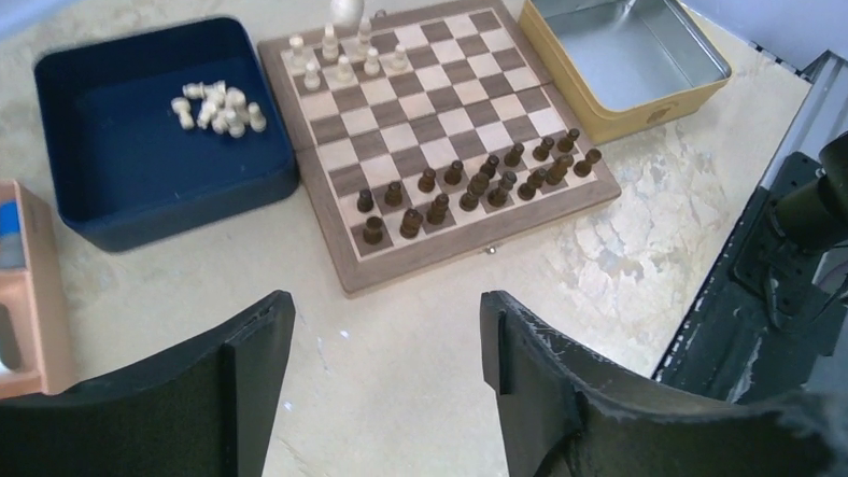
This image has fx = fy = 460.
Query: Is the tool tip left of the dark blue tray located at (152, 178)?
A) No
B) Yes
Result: A
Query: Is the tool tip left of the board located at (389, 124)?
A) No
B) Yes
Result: A
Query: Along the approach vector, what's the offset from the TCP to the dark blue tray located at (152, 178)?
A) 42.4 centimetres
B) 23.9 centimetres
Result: B
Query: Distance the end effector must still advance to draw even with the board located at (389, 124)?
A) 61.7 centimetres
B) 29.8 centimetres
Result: B
